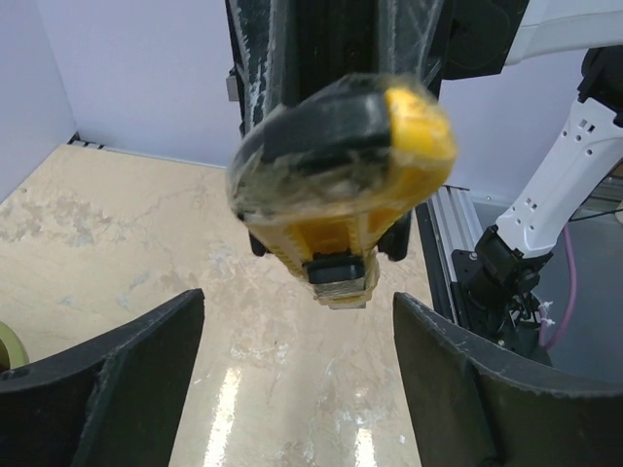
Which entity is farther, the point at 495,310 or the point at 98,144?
the point at 98,144

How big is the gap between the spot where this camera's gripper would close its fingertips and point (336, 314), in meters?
0.420

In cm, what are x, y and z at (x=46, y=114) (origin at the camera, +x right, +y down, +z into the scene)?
(-49.1, -22.1, 67.8)

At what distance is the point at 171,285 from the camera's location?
21.44 inches

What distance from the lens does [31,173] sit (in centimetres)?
65.5

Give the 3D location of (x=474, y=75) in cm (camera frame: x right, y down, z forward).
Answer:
(9.7, -10.0, 23.4)

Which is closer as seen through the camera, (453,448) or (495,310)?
(453,448)

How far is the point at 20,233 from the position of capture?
0.565 m

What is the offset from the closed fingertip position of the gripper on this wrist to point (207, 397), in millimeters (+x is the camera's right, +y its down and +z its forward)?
(-122, 165, 297)

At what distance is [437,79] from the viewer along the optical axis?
129 mm

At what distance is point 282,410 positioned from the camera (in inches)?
17.73

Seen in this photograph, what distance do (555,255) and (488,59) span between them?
0.624 metres

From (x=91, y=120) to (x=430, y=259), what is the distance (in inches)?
28.17

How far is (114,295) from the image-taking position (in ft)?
1.700

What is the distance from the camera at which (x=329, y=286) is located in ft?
0.310

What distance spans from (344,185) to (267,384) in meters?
0.467

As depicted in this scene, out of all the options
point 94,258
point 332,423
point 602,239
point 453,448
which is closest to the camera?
point 453,448

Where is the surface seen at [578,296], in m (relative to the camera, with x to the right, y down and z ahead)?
(0.455, 0.104, 0.654)

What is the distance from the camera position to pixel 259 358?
19.28 inches

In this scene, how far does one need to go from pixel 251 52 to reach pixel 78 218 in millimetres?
635

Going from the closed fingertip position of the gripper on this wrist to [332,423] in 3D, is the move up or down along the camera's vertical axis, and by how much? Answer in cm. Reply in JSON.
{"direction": "down", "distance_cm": 19.8}

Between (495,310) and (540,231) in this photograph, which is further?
(495,310)

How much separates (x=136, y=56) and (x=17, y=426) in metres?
0.749

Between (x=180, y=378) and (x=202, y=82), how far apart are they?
672 millimetres

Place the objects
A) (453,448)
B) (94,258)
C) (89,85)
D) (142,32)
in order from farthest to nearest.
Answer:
1. (89,85)
2. (142,32)
3. (94,258)
4. (453,448)

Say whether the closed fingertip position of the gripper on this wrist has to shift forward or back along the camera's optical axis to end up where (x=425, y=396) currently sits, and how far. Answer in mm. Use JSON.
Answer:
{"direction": "back", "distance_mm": 44}

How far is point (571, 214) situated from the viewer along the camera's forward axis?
0.447 m
